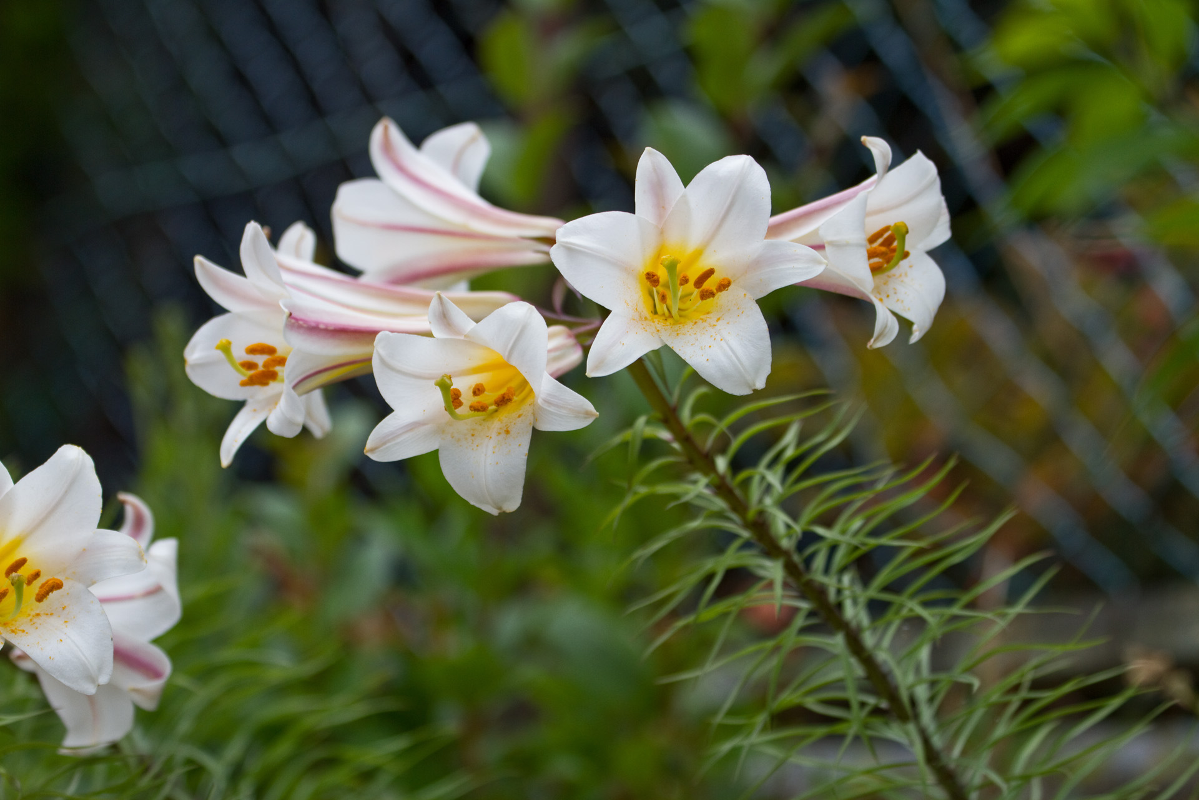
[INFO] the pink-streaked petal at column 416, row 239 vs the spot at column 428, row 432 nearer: The spot at column 428, row 432
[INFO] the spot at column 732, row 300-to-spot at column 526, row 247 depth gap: 0.117 m
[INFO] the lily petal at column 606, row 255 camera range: 0.558 m
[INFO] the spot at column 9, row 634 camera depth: 0.538 m
